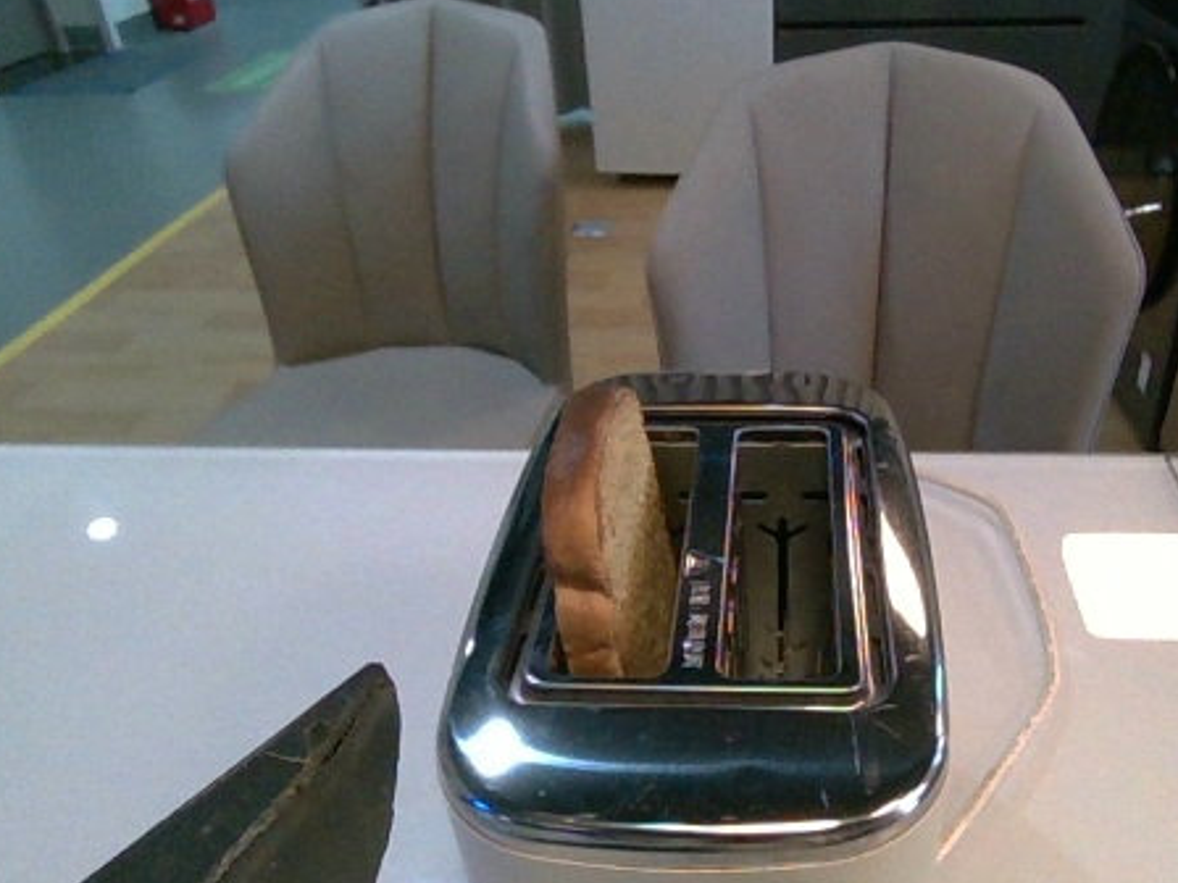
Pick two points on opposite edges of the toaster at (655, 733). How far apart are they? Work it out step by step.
Real size ≈ 14.4 cm
Endpoints: (440, 733), (945, 733)
Apparent size = 945 − 440 = 505 px
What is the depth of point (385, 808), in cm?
9.8
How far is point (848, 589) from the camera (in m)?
0.347
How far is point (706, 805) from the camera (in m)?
0.275
